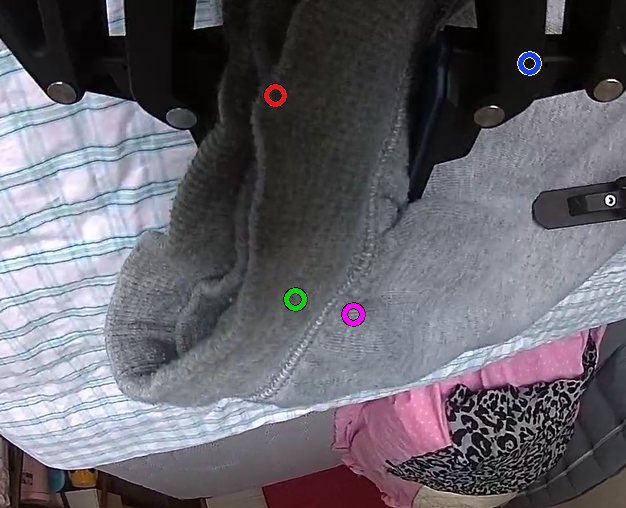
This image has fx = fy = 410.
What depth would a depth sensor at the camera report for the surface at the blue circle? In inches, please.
2.5 in

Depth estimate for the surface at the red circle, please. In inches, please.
2.9 in

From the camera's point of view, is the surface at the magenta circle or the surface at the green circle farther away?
The surface at the magenta circle

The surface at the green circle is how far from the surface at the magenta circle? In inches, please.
1.5 in

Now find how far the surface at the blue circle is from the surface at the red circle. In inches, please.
1.9 in

